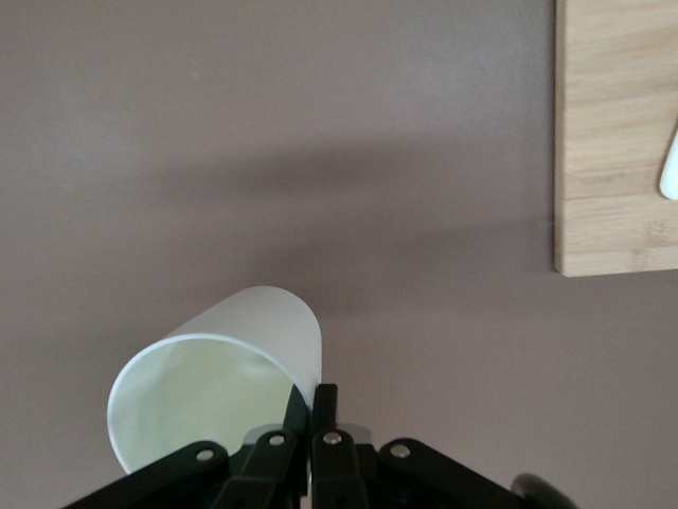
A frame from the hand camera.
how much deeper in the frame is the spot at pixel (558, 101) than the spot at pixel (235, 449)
8.2 centimeters
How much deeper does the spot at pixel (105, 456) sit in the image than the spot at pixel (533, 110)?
14.2 centimeters
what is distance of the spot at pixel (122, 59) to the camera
28.7 centimeters
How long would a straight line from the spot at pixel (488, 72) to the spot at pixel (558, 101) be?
4.7 centimeters
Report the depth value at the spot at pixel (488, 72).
26.1 centimeters
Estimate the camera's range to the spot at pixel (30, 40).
29.0 centimeters
